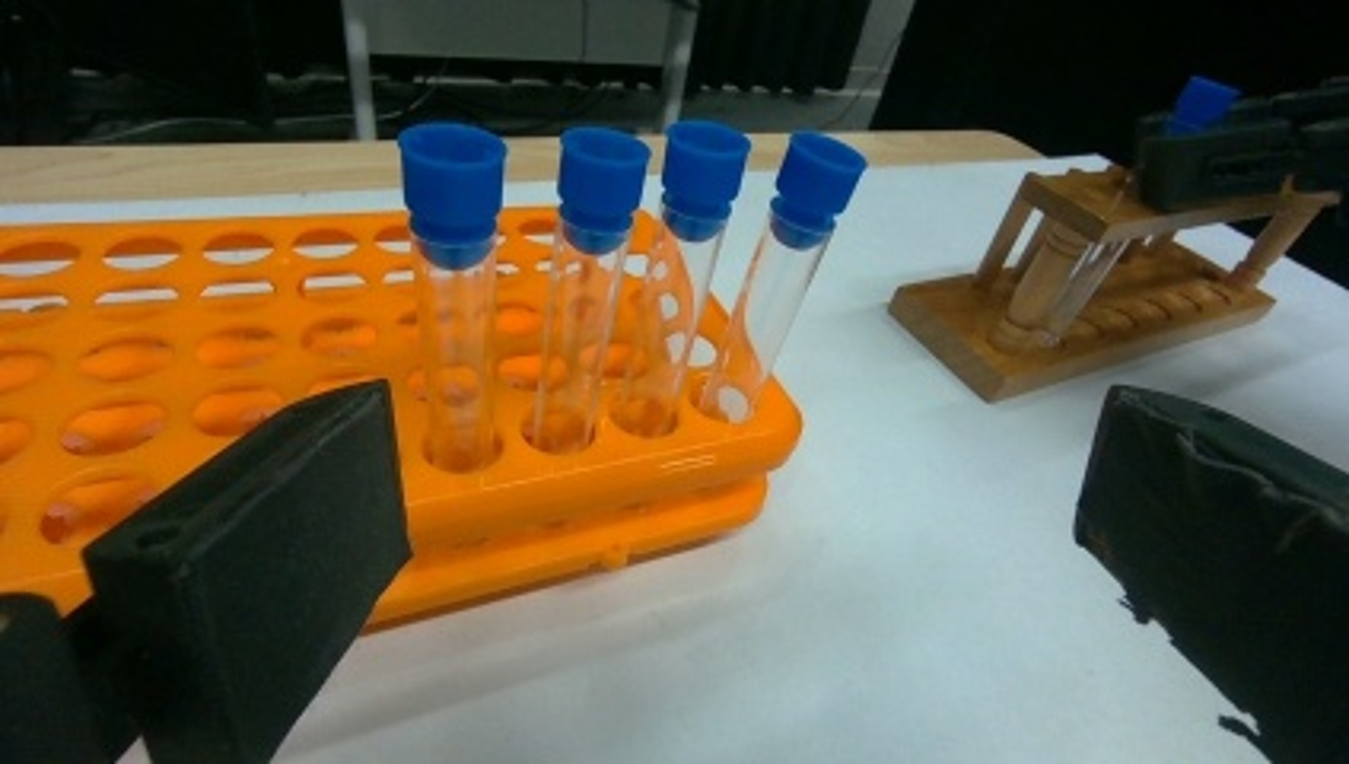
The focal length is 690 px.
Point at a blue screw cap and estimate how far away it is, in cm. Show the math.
Location: (704, 148)
Edges: (692, 240), (712, 121)
Span in pixels = sqrt((712 - 692)^2 + (240 - 121)^2) = 121 px
Real span: about 2.3 cm
Distance from the camera = focal length * real span / span in pixels = 690 * 2.3 / 121 = 13.1 cm
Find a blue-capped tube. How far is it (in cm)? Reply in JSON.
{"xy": [822, 163], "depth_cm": 13.3}
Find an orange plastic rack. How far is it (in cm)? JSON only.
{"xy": [186, 323], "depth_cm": 17.1}
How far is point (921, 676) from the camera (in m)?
0.189
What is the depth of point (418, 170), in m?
0.104
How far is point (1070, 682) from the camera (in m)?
0.196
